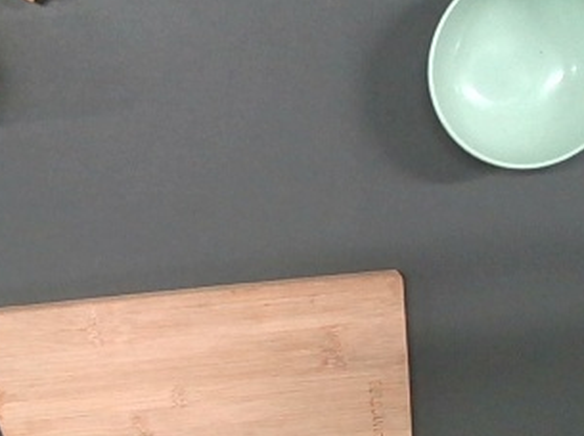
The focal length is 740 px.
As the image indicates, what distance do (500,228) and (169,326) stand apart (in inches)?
10.39

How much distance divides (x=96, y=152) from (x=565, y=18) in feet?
1.13

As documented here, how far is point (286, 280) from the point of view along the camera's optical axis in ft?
1.88

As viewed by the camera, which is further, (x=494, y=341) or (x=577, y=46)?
(x=494, y=341)

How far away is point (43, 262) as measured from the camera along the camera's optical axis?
0.56m

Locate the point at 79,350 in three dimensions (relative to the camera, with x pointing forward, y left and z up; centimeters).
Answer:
(56.4, 16.5, -10.4)

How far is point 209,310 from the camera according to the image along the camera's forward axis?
1.845ft

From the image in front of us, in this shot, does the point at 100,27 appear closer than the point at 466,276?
Yes

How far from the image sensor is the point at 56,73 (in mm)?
540

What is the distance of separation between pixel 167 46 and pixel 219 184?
0.11 metres

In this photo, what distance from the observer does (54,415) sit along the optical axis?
0.57m

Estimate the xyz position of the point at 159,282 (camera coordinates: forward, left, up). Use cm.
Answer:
(57.1, 10.3, -5.0)

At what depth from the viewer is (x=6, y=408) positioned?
1.872 ft

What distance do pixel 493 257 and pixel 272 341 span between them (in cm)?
18.2

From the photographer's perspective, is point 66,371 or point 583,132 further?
point 66,371

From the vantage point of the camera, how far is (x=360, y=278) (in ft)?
1.86

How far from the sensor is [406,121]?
55.7 cm

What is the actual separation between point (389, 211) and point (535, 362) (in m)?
0.17

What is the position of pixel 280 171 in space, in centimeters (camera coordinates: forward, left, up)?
(56.0, 0.9, 3.4)

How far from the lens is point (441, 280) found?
0.58 m

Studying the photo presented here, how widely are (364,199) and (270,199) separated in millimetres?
71
